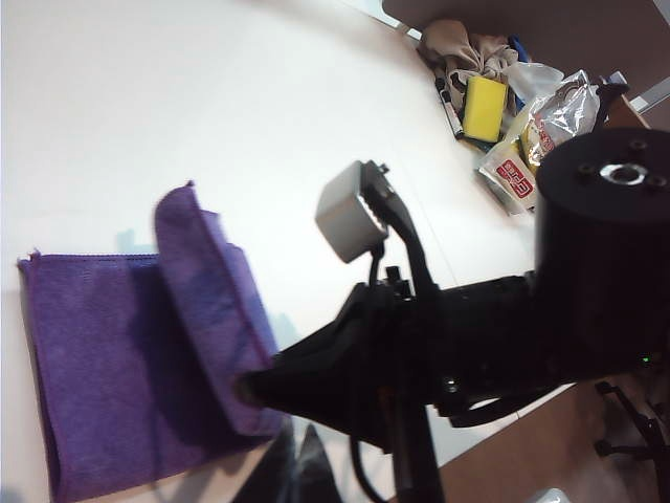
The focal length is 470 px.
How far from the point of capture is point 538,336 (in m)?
0.22

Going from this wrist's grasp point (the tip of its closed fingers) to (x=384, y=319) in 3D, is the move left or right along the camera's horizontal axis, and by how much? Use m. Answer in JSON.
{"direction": "right", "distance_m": 0.029}

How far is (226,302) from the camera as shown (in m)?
0.27

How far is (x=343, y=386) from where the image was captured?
0.743ft

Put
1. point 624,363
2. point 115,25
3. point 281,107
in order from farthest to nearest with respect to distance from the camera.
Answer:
point 281,107 → point 115,25 → point 624,363

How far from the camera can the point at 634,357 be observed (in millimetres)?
203

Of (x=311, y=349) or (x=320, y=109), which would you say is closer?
(x=311, y=349)

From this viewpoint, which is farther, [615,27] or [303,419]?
[615,27]

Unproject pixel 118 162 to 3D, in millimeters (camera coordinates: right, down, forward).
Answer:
(-177, -71, 376)

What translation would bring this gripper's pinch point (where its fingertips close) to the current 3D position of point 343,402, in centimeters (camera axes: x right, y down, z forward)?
(0.9, 3.5, 13.5)

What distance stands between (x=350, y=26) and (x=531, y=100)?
0.36m

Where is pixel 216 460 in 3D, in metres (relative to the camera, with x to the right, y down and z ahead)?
(-0.085, 0.138, 0.317)

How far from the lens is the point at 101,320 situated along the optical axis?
300mm

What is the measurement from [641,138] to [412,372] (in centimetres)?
13.6

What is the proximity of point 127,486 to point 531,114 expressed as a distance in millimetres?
812

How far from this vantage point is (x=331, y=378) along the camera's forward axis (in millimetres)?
227

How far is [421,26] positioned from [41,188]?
2.585 feet

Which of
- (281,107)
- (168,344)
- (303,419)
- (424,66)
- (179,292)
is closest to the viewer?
(179,292)

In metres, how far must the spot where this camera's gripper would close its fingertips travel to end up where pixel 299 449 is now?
0.28

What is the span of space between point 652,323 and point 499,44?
0.90 m

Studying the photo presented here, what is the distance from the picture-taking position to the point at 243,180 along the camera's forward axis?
0.46 m

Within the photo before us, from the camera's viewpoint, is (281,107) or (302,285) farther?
(281,107)

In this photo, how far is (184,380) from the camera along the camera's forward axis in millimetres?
317

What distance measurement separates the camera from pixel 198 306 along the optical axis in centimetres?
27.4

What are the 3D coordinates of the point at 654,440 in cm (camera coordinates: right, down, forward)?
(145.8, 88.1, 223.0)

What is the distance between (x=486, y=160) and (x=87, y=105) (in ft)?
2.07

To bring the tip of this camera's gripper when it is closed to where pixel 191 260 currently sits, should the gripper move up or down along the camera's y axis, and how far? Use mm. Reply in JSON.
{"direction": "up", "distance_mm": 33}
